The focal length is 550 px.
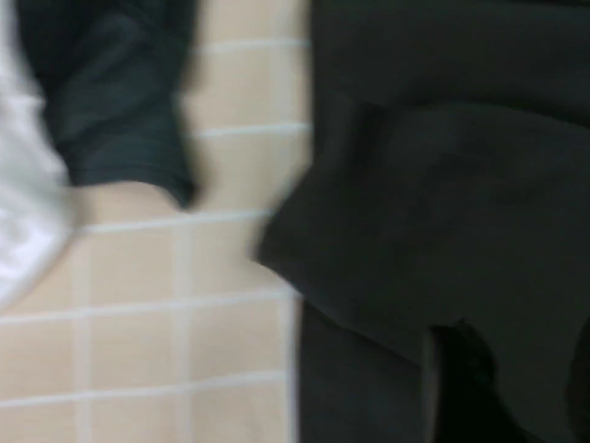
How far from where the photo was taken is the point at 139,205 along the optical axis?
25.5cm

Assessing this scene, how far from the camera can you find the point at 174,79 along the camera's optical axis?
251 mm

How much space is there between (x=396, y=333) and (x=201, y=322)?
0.088 meters

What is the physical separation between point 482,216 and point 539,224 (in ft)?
0.083

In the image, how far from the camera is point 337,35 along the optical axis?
24.2cm

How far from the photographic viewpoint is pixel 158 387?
0.834 feet

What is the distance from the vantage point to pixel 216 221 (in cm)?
25.2

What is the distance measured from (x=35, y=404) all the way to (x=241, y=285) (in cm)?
10.8

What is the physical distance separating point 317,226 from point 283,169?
0.098ft

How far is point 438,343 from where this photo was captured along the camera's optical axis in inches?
4.18

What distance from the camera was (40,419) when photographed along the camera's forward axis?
0.257 metres

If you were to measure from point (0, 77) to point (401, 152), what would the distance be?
16.8cm

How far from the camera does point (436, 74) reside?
0.241 metres

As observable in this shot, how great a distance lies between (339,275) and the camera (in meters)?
0.246

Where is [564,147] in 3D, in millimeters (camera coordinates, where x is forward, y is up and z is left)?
(236, 31, -115)

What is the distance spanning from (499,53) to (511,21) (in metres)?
0.013

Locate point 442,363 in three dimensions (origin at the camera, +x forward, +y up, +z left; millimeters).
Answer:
(99, -26, -27)

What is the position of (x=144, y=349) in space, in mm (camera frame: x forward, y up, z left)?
(254, -58, 68)
